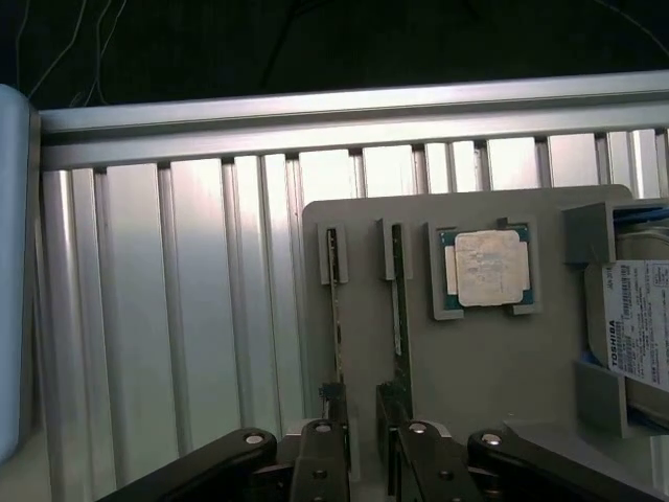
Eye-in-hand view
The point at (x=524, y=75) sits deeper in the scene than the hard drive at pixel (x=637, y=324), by 90.5 centimetres.
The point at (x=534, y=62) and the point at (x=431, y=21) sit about 30.5 centimetres from each other.
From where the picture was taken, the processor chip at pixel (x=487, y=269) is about 23.8 centimetres away.
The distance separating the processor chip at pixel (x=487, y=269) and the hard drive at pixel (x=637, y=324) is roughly 7.7 centimetres.
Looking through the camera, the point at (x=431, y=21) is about 110.4 centimetres away.
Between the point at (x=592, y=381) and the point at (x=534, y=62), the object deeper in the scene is the point at (x=534, y=62).
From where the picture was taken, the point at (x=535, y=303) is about 24.1 centimetres away.
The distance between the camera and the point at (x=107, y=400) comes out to 25.2 centimetres.
